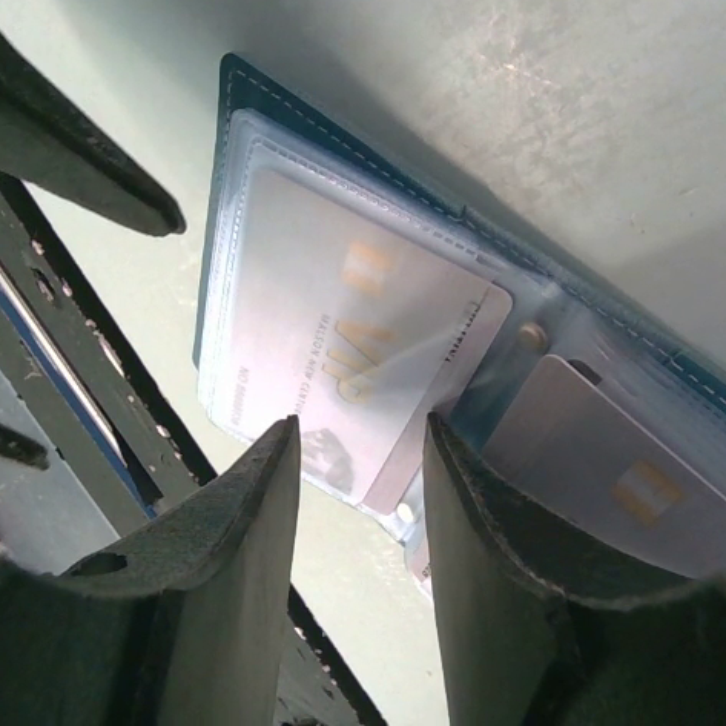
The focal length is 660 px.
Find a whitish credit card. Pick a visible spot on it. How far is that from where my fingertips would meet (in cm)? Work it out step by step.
Where the fingertips would meet: at (360, 433), depth ≈ 14.9 cm
Whitish credit card: at (346, 304), depth ≈ 13.5 cm
Ahead = object depth - fingertip depth = 13.5 - 14.9 = -1.4 cm
Right of the fingertips ≈ -0.3 cm
Down from the fingertips ≈ -2.8 cm
Straight-line distance = √(ahead² + right² + down²) = √((-1.4)² + (-0.3)² + (-2.8)²) = 3.1 cm
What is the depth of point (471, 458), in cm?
11.6
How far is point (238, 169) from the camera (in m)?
0.127
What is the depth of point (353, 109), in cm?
12.4
